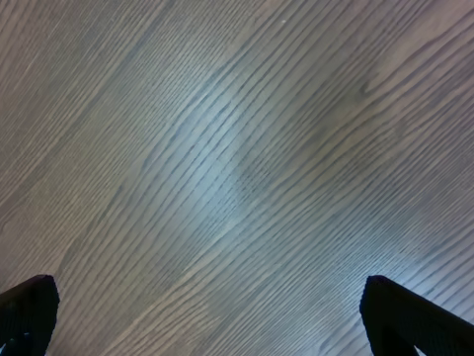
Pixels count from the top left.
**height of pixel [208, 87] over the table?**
about 0.0 cm

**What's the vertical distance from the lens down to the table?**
about 33.7 cm

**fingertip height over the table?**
about 25.0 cm

